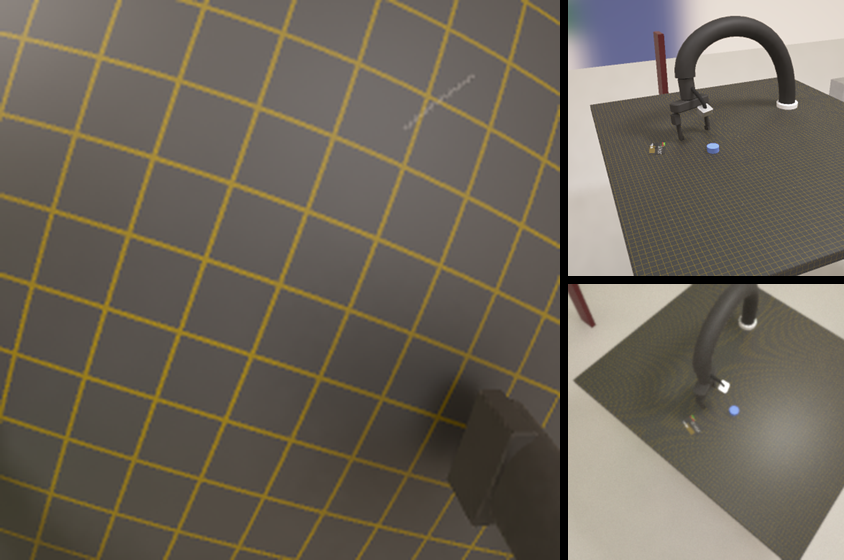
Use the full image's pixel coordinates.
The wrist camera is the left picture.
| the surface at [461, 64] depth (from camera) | 0.10 m |
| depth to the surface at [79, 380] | 0.11 m |
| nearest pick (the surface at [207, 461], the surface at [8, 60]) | the surface at [8, 60] |
